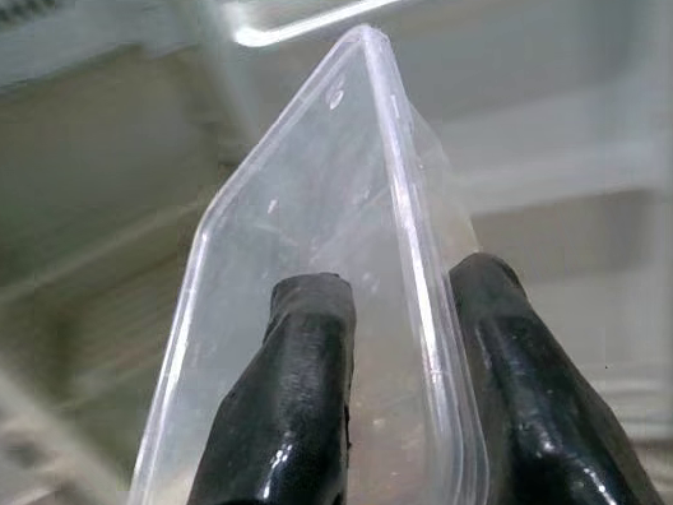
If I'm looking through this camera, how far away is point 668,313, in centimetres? About 50.0 centimetres.
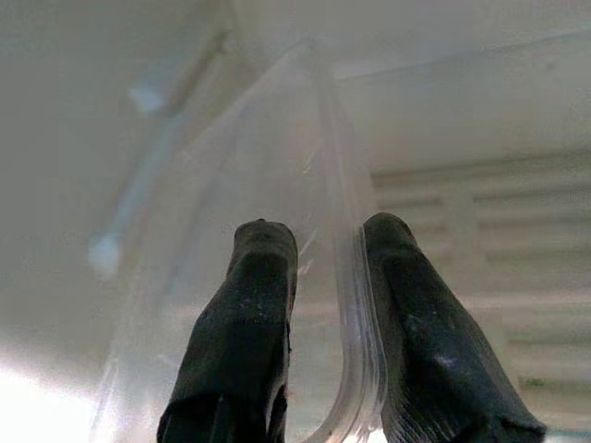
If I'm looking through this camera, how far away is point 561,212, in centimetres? About 33.6 centimetres.
